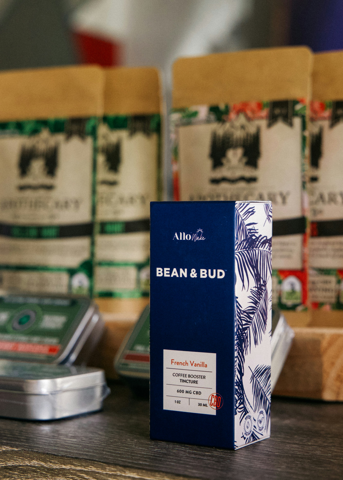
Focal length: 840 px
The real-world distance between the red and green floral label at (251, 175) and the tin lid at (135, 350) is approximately 12.3 cm.
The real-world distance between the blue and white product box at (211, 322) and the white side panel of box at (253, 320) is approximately 2.1 cm.
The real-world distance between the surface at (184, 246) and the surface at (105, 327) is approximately 14.0 cm.
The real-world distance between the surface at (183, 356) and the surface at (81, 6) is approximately 35.7 cm.
